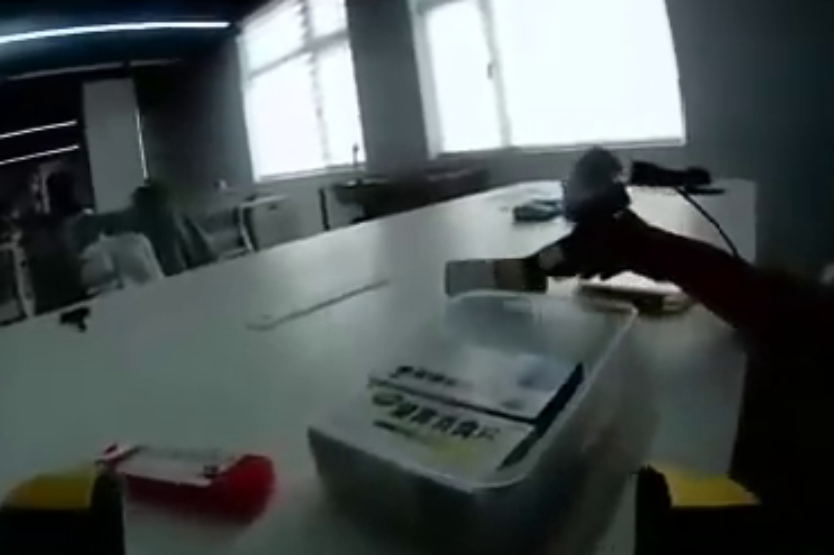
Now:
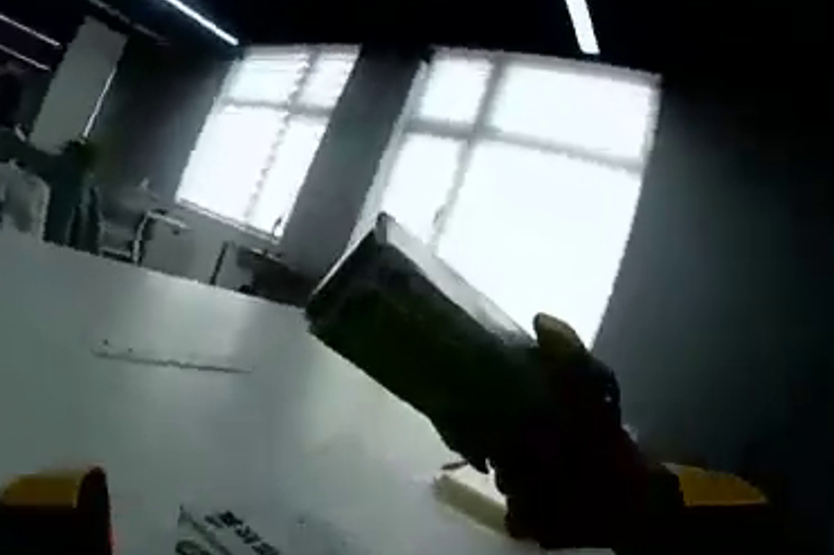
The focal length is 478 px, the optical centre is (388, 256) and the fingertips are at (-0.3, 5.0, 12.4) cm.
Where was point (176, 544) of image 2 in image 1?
[372, 399]
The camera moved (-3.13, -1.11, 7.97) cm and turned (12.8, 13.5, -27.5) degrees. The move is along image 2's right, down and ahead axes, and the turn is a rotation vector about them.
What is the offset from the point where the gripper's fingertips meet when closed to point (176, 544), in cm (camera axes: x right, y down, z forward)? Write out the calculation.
In image 1: (372, 399)
Lens distortion: too large to triangulate
Depth: about 16.8 cm
Right of the camera: about -9.4 cm
Down from the camera: about 12.8 cm
From the fingertips = (right, down, depth) - fingertips = (-9.4, 12.8, 16.8) - (-0.3, 5.0, 12.4) = (-9.1, 7.8, 4.4) cm
Would closing now pinch that exact spot? no
